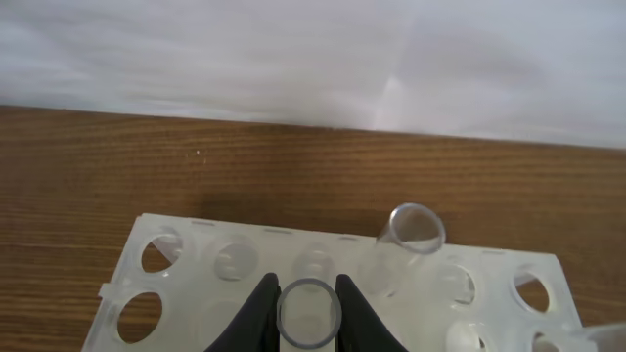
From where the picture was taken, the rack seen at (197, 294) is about 11.9 cm away.
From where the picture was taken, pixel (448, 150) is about 28.8 cm away.
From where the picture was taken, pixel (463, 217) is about 25.0 cm away.
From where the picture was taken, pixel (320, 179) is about 26.1 cm away.
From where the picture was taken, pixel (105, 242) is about 22.2 cm away.
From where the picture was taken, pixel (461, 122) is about 28.3 cm away.
